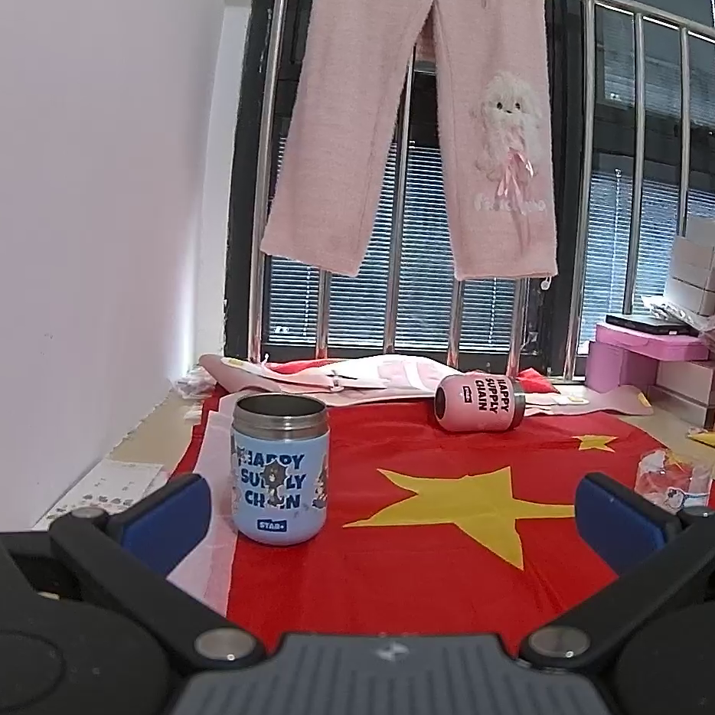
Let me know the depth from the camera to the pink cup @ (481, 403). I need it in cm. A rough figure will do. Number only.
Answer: 80
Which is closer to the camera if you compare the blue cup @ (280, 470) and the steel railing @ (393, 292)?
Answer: blue cup
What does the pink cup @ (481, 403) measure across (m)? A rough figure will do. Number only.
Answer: 0.08
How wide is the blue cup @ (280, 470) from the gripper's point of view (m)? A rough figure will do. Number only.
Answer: 0.08
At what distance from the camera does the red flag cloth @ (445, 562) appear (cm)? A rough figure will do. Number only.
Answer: 44
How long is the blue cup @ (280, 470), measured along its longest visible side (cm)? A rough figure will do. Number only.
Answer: 13
